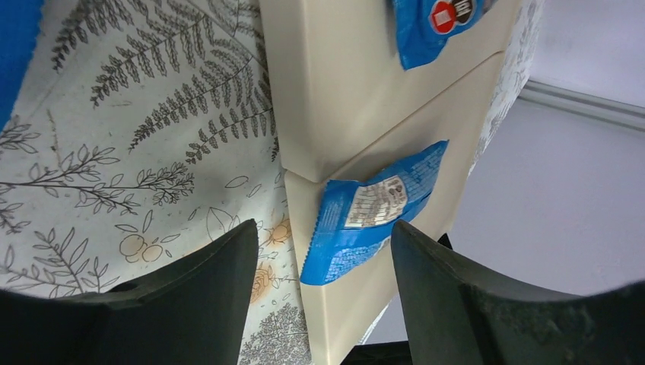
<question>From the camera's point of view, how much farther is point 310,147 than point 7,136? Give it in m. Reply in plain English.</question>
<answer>Relative to point 7,136, point 310,147 is further back by 0.055 m.</answer>
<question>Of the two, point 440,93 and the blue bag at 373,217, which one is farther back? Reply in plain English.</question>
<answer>Between point 440,93 and the blue bag at 373,217, the one lying at greater depth is point 440,93.</answer>
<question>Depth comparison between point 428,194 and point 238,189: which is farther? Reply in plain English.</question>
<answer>In this photo, of point 428,194 and point 238,189, the more distant one is point 428,194.</answer>
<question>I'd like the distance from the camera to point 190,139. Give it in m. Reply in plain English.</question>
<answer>Point 190,139 sits 0.125 m from the camera.</answer>
